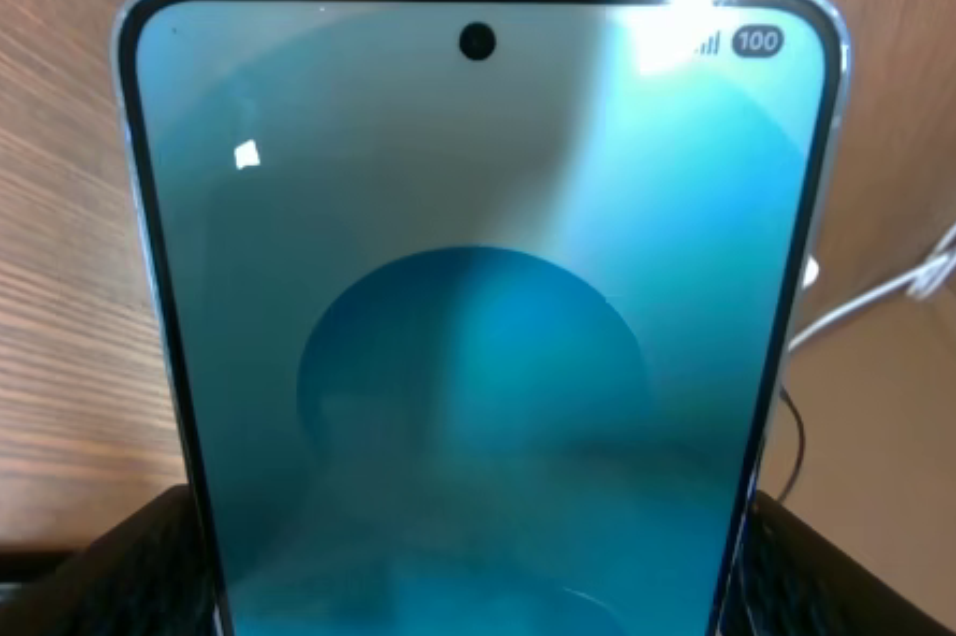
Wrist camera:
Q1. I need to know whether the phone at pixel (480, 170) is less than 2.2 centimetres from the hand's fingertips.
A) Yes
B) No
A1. B) No

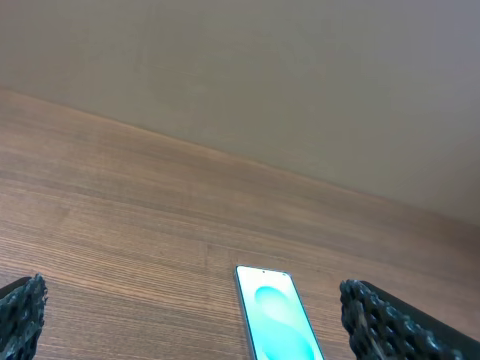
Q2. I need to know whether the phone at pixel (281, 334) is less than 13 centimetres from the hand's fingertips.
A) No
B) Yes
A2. A) No

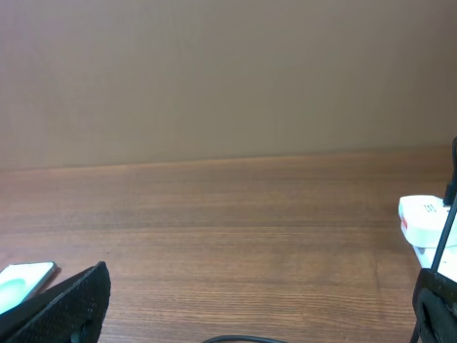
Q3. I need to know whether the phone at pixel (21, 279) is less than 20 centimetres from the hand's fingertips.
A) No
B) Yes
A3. A) No

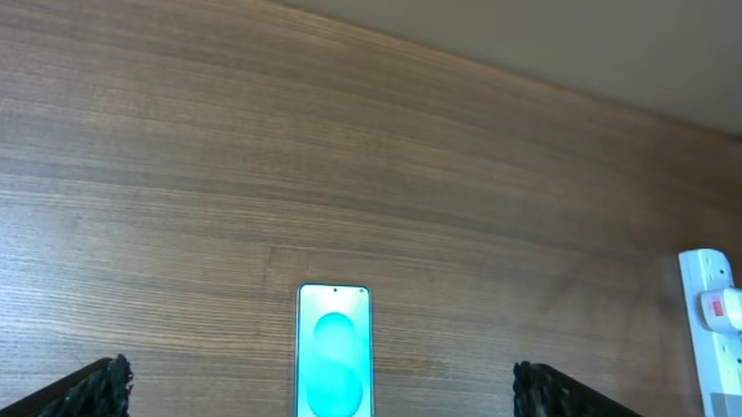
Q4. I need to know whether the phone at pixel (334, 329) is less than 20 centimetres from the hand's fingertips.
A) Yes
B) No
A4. B) No

